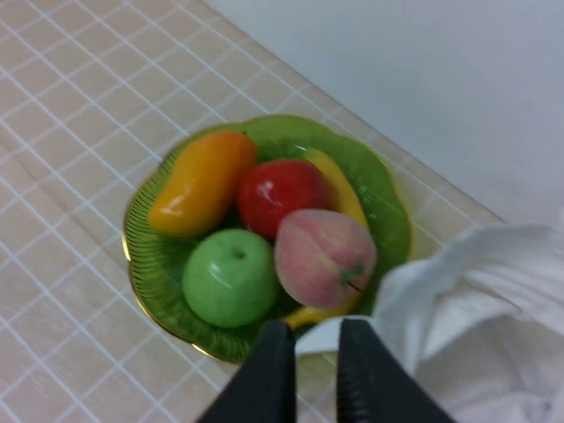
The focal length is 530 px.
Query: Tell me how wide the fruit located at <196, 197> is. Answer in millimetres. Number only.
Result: 63
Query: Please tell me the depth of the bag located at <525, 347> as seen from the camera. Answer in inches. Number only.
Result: 18.6
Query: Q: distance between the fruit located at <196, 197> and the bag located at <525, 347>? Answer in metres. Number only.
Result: 0.318
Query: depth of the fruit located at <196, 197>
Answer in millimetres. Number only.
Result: 468
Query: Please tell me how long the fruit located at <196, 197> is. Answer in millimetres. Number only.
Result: 110
